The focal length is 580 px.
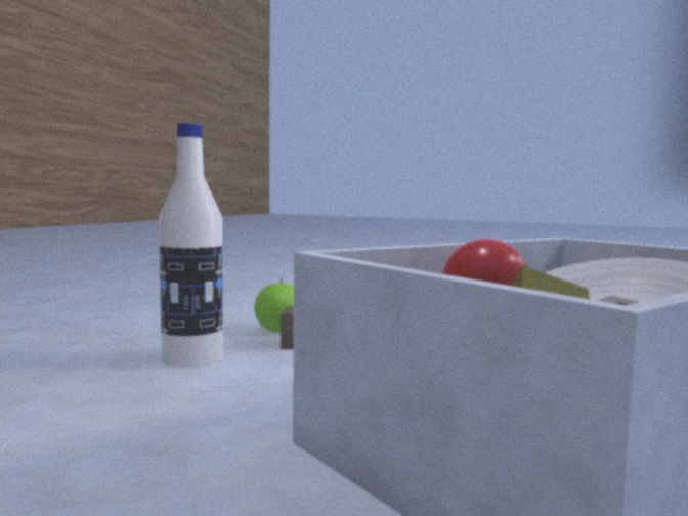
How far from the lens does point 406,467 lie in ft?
1.28

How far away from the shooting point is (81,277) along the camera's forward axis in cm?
144.2

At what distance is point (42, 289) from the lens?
50.36 inches

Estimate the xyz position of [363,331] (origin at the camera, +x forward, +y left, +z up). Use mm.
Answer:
(421, -15, -54)

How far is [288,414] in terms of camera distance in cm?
58.0

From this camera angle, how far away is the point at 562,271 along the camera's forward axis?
2.022 feet

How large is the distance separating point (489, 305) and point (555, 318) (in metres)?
0.04

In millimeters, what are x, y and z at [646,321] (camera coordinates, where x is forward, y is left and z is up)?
(260, -142, -30)

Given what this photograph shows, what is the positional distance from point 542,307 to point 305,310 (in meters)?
0.23

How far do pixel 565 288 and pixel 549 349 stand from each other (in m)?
0.14

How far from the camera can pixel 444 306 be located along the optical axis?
353 mm

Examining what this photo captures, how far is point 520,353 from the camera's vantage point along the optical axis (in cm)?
30.8

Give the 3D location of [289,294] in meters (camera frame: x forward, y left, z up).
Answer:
(0.887, 0.082, -0.056)

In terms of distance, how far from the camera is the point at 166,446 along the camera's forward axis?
50.7 centimetres

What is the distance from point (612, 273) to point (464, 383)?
0.34 meters

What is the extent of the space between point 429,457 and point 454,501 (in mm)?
30

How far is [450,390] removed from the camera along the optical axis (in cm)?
35.2
